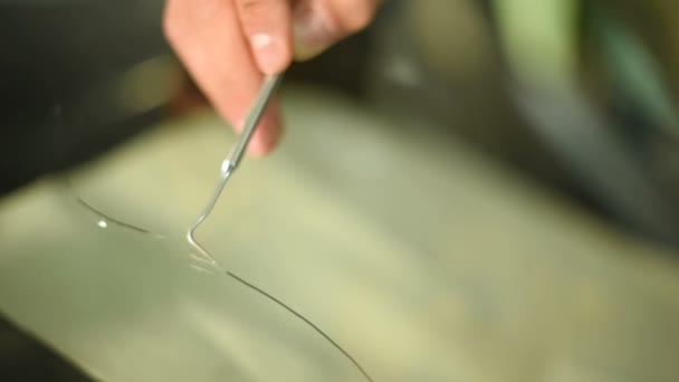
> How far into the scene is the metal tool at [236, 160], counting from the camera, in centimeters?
Depth: 40.8 cm.
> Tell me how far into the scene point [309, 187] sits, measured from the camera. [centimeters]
51.7 cm or so.
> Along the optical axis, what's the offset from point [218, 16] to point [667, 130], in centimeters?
Approximately 9.9 cm.
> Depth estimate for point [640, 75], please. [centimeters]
49.4 cm, roughly.
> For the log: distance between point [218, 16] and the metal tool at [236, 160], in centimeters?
I'd say 4.8 cm.
